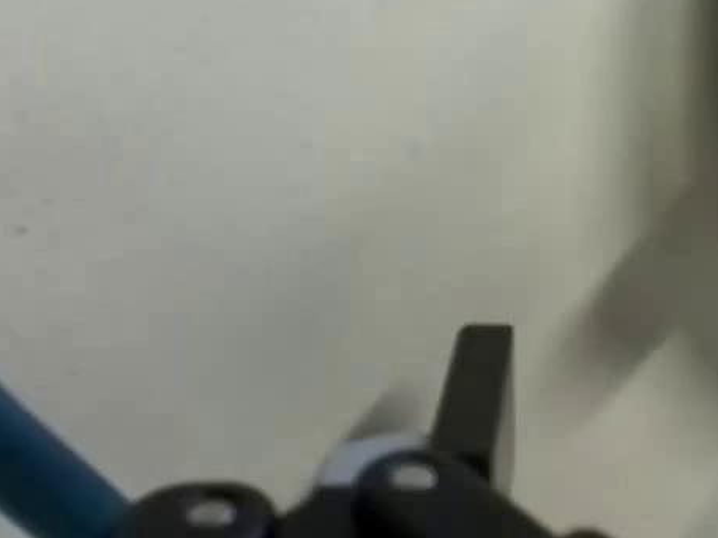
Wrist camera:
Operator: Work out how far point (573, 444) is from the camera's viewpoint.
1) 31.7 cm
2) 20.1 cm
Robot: 2)
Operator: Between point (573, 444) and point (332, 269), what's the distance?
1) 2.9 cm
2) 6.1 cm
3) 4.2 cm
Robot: 2)
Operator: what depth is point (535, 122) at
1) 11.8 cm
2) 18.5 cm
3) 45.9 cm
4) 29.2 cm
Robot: 2)
